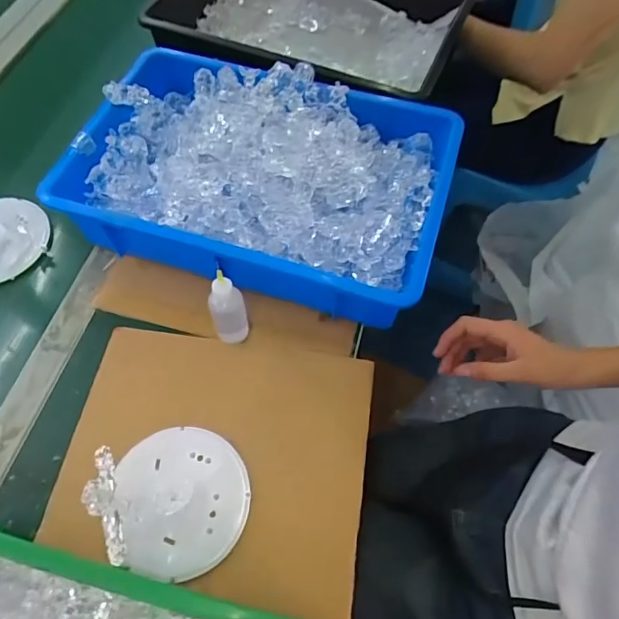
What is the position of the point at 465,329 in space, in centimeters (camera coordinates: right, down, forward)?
(15.5, 2.0, 47.5)

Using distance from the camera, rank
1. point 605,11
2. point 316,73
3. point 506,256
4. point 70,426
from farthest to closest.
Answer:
point 506,256 → point 605,11 → point 316,73 → point 70,426

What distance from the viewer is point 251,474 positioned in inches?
18.80

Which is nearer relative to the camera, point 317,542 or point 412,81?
point 317,542

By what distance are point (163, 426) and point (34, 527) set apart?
14.1 centimetres

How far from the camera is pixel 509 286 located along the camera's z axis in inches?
39.60

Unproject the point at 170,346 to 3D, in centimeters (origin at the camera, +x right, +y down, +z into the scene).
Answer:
(-14.8, 3.9, 51.2)

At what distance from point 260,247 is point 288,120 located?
6.12 inches

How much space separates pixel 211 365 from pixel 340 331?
0.14 metres

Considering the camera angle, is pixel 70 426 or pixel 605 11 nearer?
pixel 70 426

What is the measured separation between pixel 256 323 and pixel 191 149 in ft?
0.72

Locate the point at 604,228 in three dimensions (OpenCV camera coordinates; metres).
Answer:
(0.636, -0.175, 1.034)

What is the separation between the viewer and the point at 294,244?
1.633ft

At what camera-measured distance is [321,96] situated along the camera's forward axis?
0.57 metres

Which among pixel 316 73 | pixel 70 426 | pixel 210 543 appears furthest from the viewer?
pixel 316 73

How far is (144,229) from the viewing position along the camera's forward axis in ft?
1.60

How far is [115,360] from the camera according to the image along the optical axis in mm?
502

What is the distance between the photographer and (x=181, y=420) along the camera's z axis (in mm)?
486

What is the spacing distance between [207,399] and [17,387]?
0.20m

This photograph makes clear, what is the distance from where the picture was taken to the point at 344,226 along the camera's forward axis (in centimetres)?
50.4

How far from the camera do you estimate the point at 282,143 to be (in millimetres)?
530

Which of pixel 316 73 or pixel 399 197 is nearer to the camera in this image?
pixel 399 197

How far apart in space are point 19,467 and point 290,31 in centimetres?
73.6
